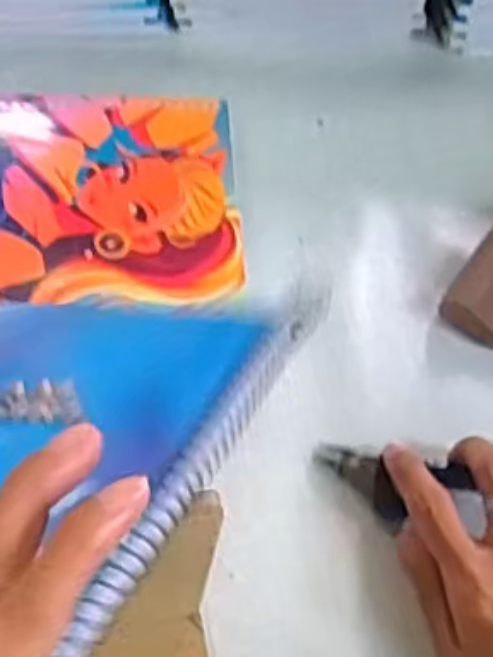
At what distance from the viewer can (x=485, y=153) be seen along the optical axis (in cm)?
58.4

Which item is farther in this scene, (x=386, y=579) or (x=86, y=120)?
(x=86, y=120)

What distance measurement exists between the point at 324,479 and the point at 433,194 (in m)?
0.20

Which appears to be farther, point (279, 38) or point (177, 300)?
point (279, 38)

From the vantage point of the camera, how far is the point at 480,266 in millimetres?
523

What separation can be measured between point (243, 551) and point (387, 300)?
0.537 feet

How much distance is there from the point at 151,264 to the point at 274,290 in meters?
0.08

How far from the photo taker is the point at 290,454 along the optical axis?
461mm

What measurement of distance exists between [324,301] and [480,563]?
6.68 inches

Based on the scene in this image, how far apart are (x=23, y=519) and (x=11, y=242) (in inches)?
9.84

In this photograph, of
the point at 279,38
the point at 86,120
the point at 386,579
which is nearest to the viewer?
the point at 386,579

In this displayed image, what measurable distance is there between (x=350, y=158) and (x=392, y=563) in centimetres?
24.1

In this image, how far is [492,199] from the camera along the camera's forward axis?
568 millimetres

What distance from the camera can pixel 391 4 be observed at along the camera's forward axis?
61.3 centimetres

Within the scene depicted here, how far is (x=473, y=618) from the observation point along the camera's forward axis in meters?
0.39

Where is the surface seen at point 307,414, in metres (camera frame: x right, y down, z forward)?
(0.029, 0.042, 0.473)

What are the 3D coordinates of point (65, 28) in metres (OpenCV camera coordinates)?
(-0.109, -0.180, 0.589)

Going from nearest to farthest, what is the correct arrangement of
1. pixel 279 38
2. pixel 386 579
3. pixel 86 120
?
pixel 386 579
pixel 86 120
pixel 279 38

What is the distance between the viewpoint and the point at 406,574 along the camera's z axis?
437mm

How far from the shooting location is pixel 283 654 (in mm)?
410

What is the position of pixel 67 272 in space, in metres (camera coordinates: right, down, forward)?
(-0.083, -0.026, 0.446)

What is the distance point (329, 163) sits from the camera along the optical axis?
56.6cm

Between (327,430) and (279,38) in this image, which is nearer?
(327,430)
